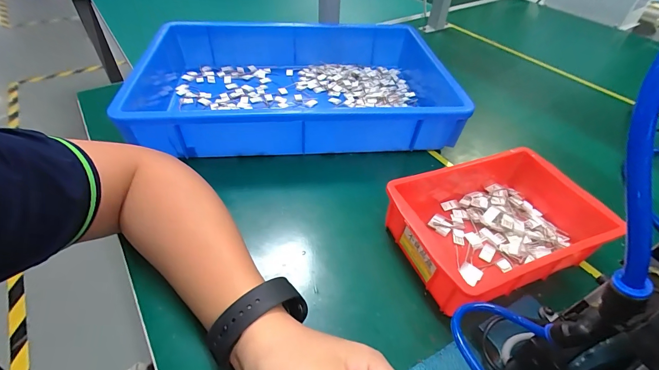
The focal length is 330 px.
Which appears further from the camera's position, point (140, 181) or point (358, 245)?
point (358, 245)

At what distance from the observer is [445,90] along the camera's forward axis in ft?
1.91

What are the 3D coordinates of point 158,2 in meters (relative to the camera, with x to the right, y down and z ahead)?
(-0.428, -0.456, 0.818)

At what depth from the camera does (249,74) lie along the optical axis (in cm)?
56.3

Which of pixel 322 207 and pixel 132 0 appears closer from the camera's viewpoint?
pixel 322 207

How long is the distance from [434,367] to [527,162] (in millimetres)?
264

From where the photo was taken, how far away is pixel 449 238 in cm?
35.5

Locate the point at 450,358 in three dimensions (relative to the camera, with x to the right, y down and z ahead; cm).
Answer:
(9.6, 13.7, 25.8)

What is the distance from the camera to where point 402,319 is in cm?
29.5

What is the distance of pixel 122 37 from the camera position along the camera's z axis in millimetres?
892

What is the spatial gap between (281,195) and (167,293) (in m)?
0.16

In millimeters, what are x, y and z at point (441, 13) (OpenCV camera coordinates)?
(282, -433, 823)

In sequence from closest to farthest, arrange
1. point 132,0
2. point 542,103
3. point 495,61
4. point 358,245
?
point 358,245 → point 542,103 → point 495,61 → point 132,0

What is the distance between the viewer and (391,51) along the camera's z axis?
24.23 inches

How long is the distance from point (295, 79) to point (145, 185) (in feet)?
1.14

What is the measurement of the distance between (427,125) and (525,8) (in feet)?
3.19

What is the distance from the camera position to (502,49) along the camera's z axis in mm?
739

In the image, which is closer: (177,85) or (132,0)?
(177,85)

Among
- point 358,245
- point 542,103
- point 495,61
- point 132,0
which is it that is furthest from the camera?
point 132,0

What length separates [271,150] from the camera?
42.4cm

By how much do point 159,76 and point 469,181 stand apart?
508 millimetres

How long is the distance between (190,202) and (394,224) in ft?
0.66

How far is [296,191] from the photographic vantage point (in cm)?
39.8
